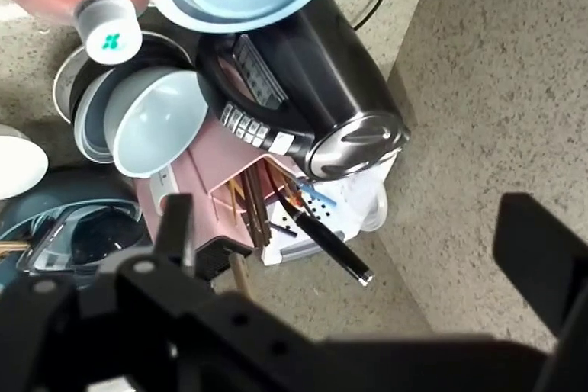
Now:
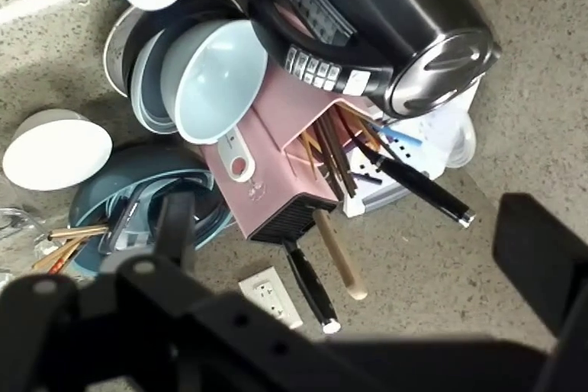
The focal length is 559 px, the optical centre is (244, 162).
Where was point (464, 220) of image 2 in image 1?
[363, 280]
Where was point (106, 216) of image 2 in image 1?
[30, 234]
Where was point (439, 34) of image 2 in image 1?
[358, 112]
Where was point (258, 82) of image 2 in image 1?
[195, 129]
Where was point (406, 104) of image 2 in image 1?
[323, 168]
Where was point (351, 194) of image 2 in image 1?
[266, 243]
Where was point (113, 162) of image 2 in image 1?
[46, 182]
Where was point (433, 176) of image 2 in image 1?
[348, 236]
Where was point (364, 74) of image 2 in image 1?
[289, 137]
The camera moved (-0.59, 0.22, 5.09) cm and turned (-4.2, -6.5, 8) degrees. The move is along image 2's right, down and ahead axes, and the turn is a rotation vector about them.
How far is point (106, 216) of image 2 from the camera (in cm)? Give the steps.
In image 1: (30, 234)
Lens distortion: small
Without the rotation = (30, 234) rotated by (4.2, 6.5, -8) degrees = (110, 214)
Disparity in x = 110 - 106 = 4 px, too small to triangulate
Depth by eye: about 76.9 cm
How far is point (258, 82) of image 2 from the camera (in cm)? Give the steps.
In image 1: (195, 129)
Lens distortion: small
Without the rotation = (195, 129) rotated by (4.2, 6.5, -8) degrees = (251, 91)
Disparity in y = 91 - 82 = 9 px, too small to triangulate
Depth by eye: about 67.8 cm
